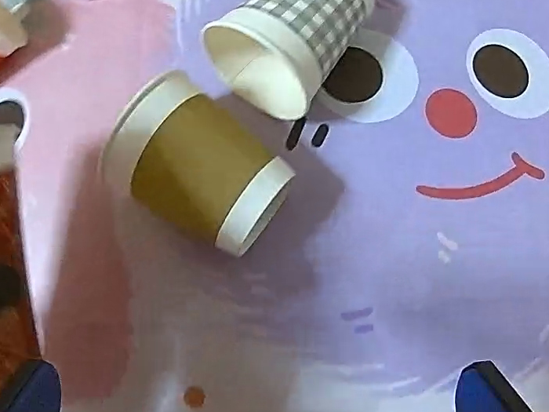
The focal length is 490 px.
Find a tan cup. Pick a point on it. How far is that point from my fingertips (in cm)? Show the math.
Where the fingertips would meet: at (260, 366), depth: about 12.9 cm
Tan cup: at (179, 153), depth: about 24.4 cm
Forward = object depth - fingertip depth = 24.4 - 12.9 = 11.5 cm
Right of the fingertips: about -4.1 cm
Down from the fingertips: about -7.7 cm
Total distance = sqrt(forward^2 + right^2 + down^2) = sqrt(11.5^2 + (-4.1)^2 + (-7.7)^2) = 14.4 cm
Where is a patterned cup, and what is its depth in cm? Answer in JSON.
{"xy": [274, 50], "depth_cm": 24.0}
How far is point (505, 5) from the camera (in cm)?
30.7
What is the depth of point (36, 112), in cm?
33.5
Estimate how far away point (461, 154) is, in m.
0.292
